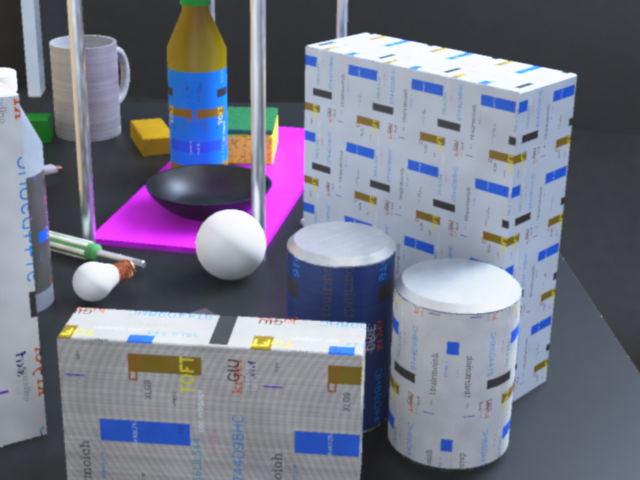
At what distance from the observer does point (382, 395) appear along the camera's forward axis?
2.355ft

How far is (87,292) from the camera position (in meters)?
0.880

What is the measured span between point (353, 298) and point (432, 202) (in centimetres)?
9.5

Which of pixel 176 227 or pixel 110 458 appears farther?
pixel 176 227

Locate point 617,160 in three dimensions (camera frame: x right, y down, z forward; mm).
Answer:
(909, -243, 3517)

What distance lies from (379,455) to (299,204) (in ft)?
1.458

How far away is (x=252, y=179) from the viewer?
0.948 meters

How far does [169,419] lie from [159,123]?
688mm

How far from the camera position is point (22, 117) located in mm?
835

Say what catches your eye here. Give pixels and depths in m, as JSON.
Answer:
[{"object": "bottle", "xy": [197, 88], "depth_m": 1.115}, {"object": "ball", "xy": [230, 244], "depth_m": 0.905}]

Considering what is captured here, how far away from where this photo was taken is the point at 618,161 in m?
3.508

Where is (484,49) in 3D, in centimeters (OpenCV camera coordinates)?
(54.1, -62.6, 378.3)

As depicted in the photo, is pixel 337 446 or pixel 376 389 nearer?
pixel 337 446

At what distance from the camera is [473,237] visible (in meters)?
0.717

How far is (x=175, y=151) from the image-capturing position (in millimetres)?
1148

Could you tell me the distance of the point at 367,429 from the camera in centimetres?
71.6

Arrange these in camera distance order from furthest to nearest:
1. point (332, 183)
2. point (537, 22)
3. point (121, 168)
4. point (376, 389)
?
point (537, 22)
point (121, 168)
point (332, 183)
point (376, 389)

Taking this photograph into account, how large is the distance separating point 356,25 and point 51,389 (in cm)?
320.0
